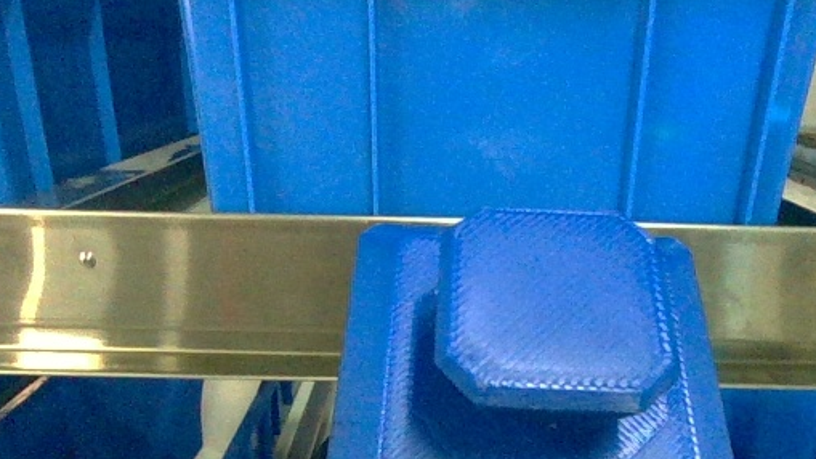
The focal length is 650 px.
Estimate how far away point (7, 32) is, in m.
0.353
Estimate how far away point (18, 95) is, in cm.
36.4
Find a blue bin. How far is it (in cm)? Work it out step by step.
Pixel: (403, 61)
Opposite edges: (193, 65), (811, 65)
Size in the image = 811 − 193 = 618 px
True size ≈ 30.4 cm
Depth = focal length × true size ÷ size in the image = 650 × 30.4 ÷ 618 = 32.0 cm
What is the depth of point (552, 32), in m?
0.306
